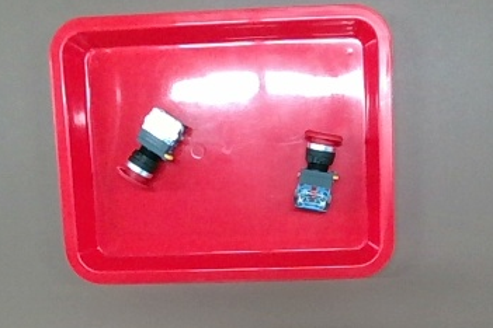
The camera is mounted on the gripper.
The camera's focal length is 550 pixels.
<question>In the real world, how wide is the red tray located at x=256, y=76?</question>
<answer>12.9 inches</answer>
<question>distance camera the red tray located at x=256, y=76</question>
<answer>21.6 inches</answer>
